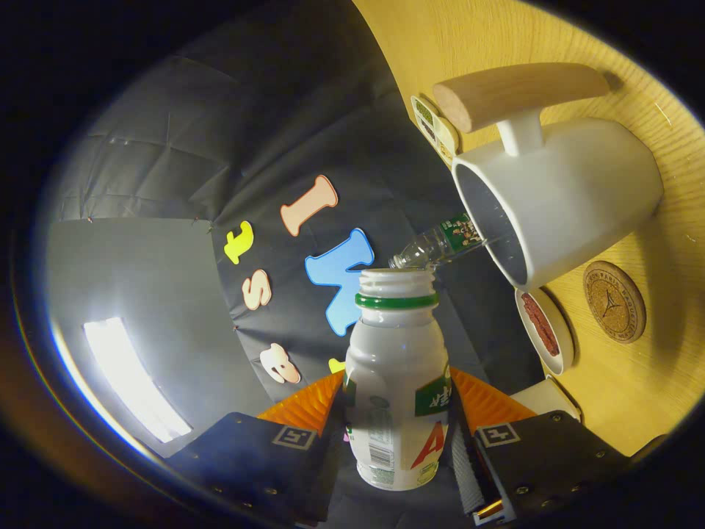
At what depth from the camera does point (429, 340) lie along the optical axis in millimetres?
93

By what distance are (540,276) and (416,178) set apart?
81.9 cm

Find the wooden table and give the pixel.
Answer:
(687, 220)

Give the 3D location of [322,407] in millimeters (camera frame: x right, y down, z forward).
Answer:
(-17, 73, 91)

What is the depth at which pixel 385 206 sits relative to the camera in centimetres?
84.7

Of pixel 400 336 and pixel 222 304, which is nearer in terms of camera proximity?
pixel 400 336

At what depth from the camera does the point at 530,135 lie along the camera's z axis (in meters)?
0.053

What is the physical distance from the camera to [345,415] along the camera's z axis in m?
0.099

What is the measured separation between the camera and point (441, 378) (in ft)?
0.297

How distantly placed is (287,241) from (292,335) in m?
0.485

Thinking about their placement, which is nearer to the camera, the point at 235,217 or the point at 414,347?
the point at 414,347

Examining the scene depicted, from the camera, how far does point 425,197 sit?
2.543ft

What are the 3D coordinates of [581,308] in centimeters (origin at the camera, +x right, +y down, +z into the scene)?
(24.0, 5.2, 16.5)

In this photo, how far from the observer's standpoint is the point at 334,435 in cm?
7.8

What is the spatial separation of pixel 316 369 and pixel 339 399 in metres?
0.998

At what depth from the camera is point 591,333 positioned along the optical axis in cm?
15.2

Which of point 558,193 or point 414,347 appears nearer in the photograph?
point 558,193

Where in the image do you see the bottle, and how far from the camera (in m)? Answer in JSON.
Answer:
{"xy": [397, 382], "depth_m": 0.086}

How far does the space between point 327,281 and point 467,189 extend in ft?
2.807
